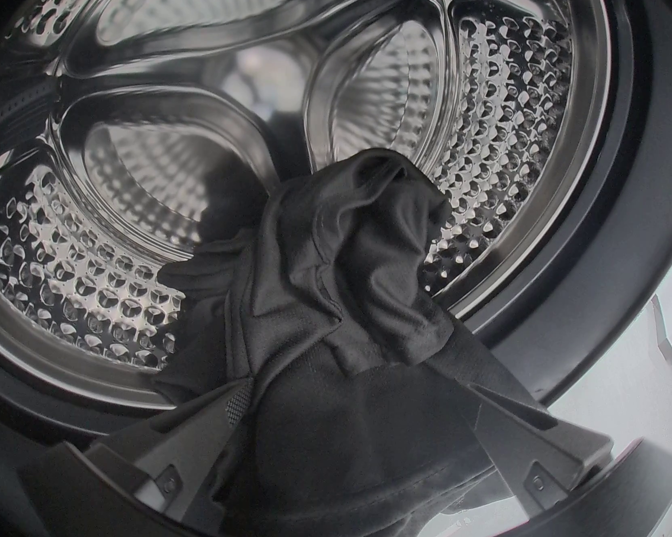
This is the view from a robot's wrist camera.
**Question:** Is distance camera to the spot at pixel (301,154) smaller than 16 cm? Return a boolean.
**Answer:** False

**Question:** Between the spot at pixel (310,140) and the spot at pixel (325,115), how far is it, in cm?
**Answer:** 2.9 cm.

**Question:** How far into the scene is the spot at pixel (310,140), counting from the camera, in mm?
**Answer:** 195 mm.

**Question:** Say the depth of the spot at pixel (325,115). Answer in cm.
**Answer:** 18.4 cm.

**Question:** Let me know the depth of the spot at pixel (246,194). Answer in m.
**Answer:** 0.216 m.

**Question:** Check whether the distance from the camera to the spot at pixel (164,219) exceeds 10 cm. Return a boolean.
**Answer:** True

